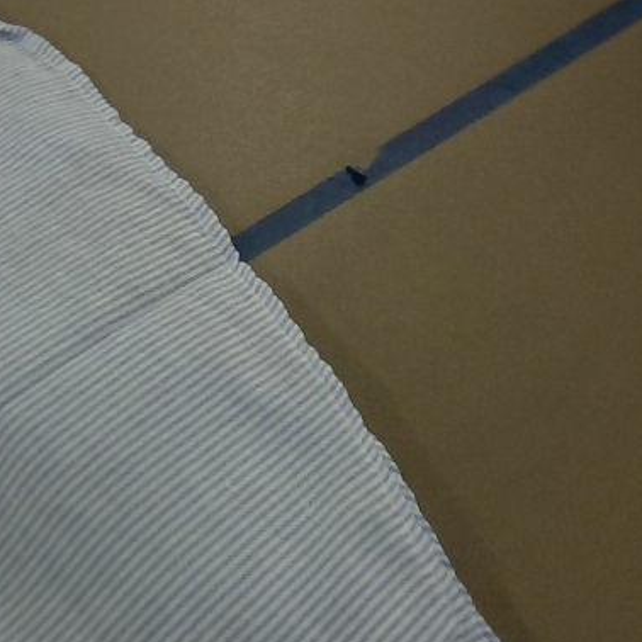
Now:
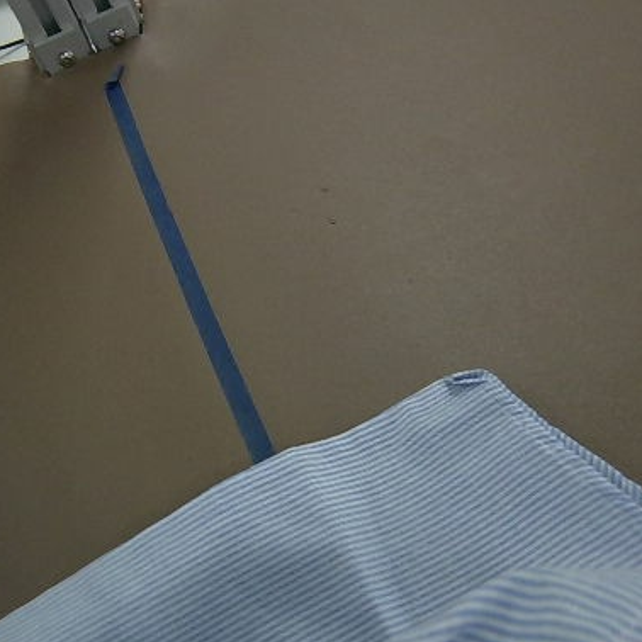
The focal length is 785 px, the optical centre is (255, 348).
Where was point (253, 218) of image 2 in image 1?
out of view
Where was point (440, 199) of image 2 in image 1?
out of view
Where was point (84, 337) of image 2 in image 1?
out of view
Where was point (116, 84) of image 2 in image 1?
out of view
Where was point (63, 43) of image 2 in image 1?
out of view
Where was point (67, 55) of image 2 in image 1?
out of view
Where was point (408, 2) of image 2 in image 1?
out of view
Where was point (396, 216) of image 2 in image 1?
out of view
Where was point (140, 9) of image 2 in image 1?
out of view
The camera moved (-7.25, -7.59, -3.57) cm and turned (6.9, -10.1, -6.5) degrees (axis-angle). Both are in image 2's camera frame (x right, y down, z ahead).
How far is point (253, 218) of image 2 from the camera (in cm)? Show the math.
Match in image 1: out of view, so can't triangulate
Depth ~ 38.4 cm
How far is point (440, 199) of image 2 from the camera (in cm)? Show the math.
Match in image 1: out of view, so can't triangulate
Depth ~ 36.3 cm
